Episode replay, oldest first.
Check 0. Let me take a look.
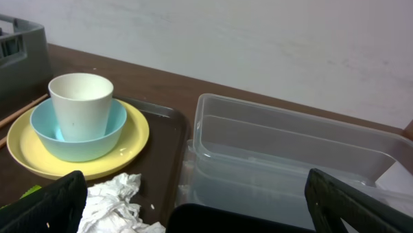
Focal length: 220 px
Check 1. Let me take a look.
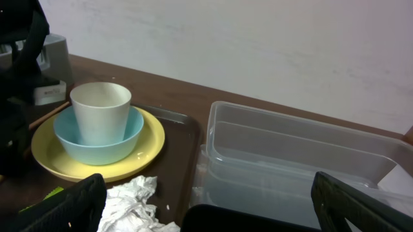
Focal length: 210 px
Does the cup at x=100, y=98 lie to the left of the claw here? yes
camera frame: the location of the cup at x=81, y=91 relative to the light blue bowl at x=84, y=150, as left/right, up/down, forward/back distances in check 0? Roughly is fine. left by 2 cm / up by 8 cm / forward by 3 cm
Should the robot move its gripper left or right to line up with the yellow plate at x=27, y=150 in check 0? left
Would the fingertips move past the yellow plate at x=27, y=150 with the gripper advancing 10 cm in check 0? no
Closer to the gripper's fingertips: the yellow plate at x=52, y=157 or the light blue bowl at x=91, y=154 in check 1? the light blue bowl
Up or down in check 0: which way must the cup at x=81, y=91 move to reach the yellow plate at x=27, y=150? down
